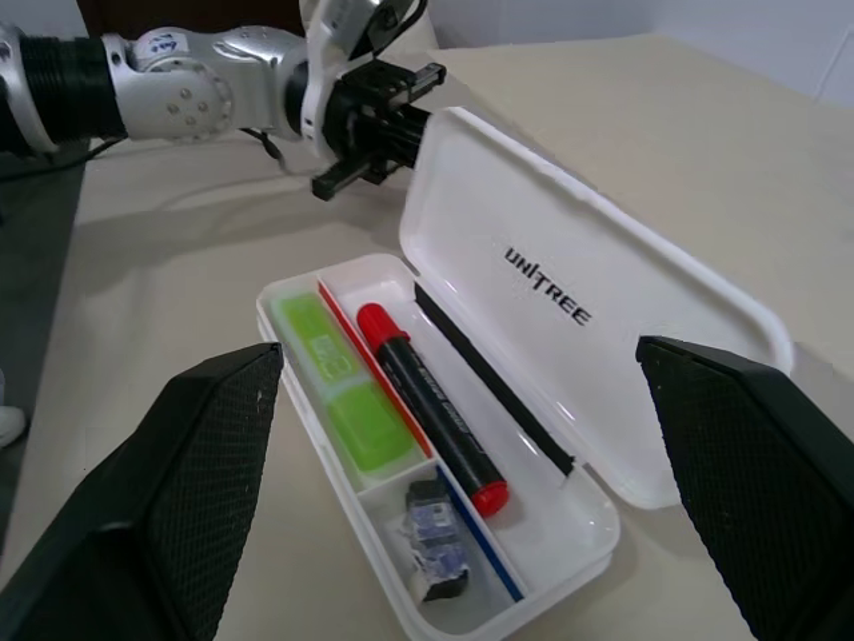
> open gripper how much for the red marker? Tell me briefly.
The breadth of the red marker is about 17 mm.
> the depth at the lid at pixel column 553, row 279? Tell me briefly.
The distance between the lens and the lid at pixel column 553, row 279 is 234 mm.
